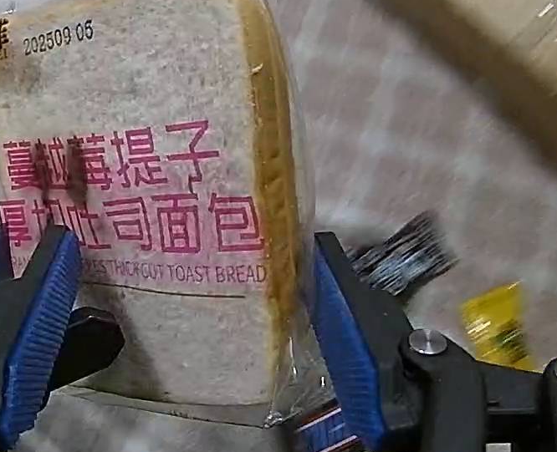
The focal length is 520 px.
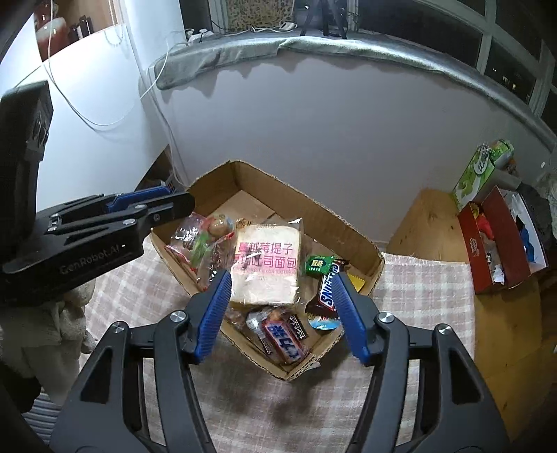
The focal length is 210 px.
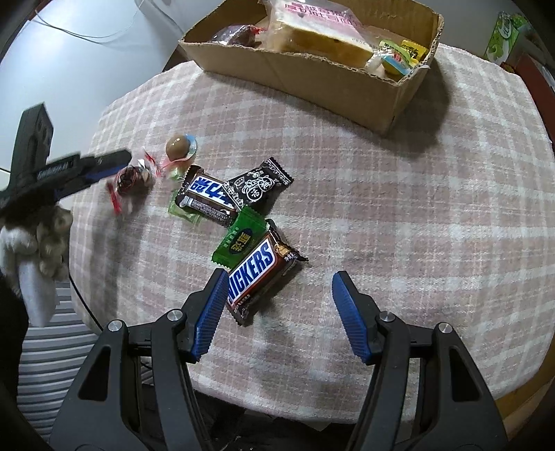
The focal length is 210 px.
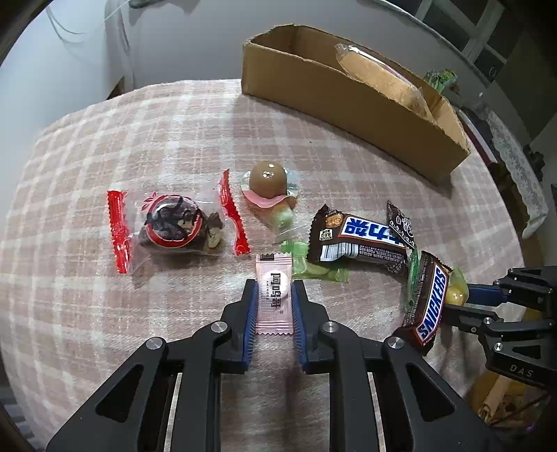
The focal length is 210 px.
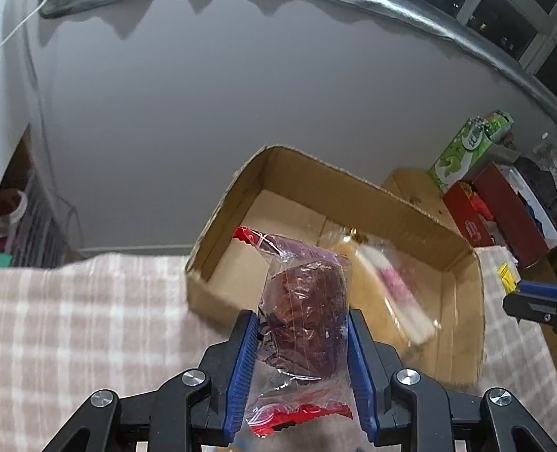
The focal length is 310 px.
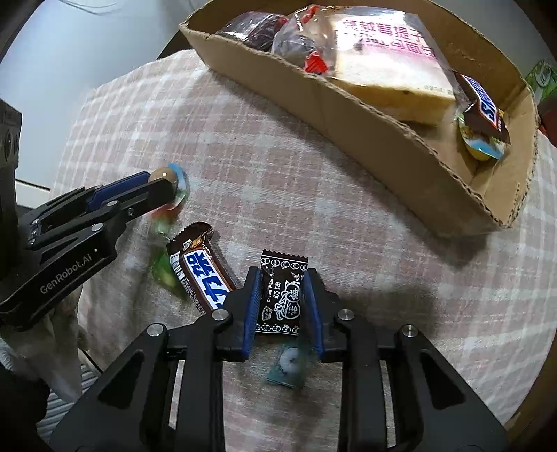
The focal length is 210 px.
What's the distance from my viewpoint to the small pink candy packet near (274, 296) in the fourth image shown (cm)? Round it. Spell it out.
Twelve centimetres.
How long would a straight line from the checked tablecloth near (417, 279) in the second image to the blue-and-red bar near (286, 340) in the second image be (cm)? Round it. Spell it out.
Twenty centimetres.
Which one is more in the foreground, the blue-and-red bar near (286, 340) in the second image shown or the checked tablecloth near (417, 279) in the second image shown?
The blue-and-red bar.
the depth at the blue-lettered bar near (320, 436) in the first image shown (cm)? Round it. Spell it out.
Twenty-one centimetres.
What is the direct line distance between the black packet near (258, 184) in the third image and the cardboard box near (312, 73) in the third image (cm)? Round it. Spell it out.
Nine centimetres.
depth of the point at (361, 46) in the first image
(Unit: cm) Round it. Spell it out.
Twenty-five centimetres.
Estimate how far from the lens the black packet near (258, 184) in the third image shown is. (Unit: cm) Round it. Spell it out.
Fifteen centimetres.
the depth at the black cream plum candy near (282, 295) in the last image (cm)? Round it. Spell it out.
Eleven centimetres.
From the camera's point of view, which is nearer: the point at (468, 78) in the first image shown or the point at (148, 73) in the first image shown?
The point at (148, 73) in the first image shown.
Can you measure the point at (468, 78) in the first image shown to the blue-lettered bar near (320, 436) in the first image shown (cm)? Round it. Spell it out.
Seventeen centimetres.
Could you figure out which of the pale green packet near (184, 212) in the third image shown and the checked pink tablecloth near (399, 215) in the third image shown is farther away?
The pale green packet.
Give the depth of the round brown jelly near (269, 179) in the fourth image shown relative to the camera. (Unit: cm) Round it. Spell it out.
Fourteen centimetres.
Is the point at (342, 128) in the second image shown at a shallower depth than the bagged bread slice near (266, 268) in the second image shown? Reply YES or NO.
NO.
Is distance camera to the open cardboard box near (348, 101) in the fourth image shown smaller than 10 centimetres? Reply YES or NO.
NO.
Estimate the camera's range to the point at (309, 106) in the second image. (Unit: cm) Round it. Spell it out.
Fifty-two centimetres.
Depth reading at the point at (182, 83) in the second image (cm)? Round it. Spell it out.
Fifty centimetres.
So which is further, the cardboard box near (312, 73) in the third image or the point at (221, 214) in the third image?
The point at (221, 214) in the third image.
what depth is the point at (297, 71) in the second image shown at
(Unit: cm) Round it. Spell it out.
Forty-four centimetres.
